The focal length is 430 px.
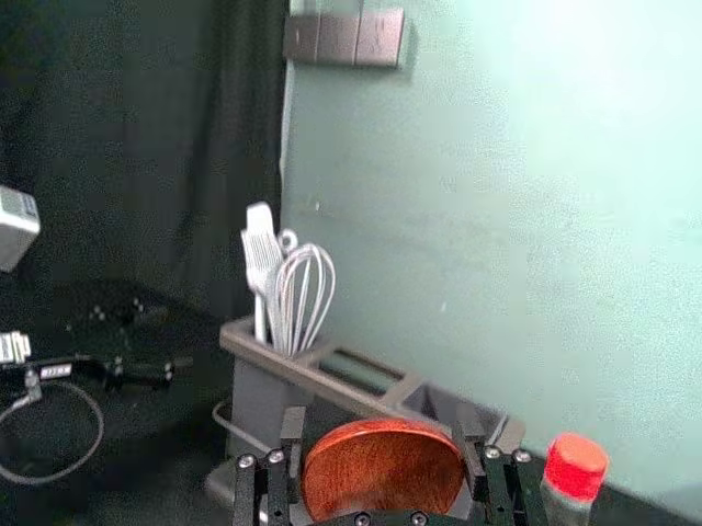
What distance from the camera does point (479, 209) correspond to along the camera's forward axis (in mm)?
788

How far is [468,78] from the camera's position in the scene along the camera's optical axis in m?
0.755

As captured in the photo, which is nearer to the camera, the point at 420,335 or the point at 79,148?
the point at 79,148

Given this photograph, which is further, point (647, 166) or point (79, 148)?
point (79, 148)

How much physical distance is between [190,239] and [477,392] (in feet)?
2.187

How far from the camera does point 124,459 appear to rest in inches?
16.22

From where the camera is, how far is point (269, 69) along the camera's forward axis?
0.882 meters

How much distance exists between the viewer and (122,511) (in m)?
0.360

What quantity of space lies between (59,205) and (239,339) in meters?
0.591

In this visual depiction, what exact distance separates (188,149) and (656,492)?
1050 mm

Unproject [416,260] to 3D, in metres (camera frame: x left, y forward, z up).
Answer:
(-0.132, 0.864, 0.007)

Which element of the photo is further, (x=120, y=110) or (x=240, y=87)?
(x=240, y=87)

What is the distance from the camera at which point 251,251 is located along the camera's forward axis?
1.072 feet

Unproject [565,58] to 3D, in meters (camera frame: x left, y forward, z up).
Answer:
(-0.342, 0.680, 0.327)

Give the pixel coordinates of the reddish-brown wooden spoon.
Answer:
(383, 472)

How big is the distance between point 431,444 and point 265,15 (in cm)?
91.6

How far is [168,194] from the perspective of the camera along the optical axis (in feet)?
2.791

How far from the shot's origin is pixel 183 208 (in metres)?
0.879
